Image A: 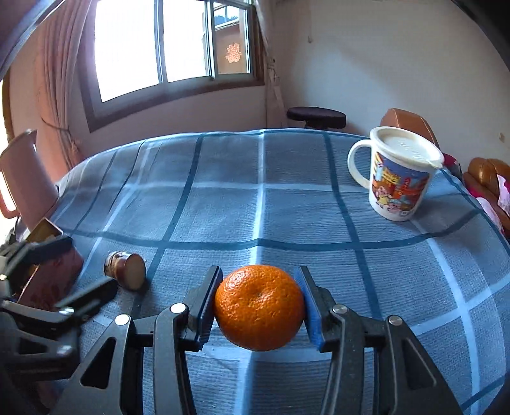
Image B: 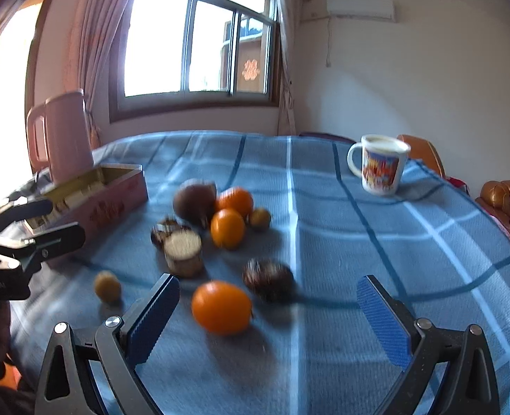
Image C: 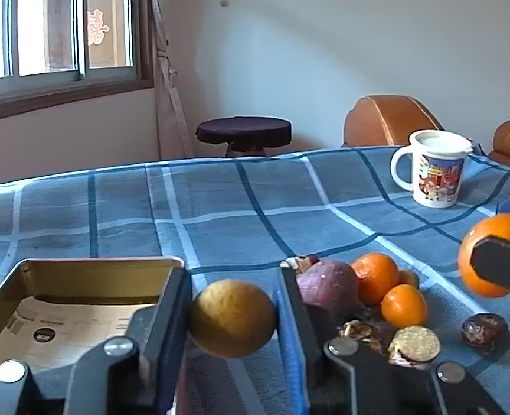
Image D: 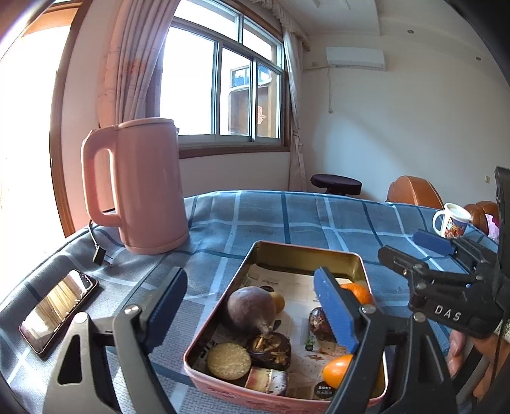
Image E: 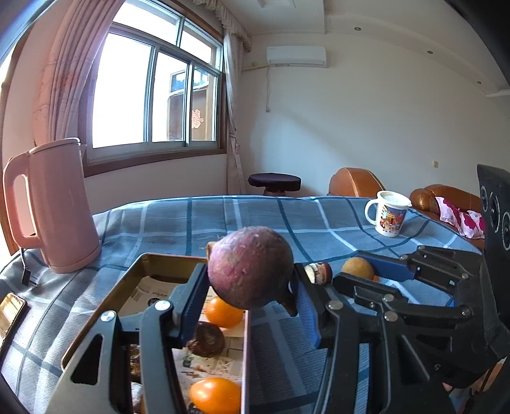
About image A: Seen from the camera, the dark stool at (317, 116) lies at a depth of 1554 millimeters.
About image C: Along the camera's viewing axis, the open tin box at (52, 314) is 264 millimeters out.
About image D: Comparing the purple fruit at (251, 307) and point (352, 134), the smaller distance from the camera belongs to the purple fruit at (251, 307).
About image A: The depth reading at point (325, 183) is 258 millimeters.
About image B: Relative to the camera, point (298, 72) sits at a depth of 2237 millimeters.
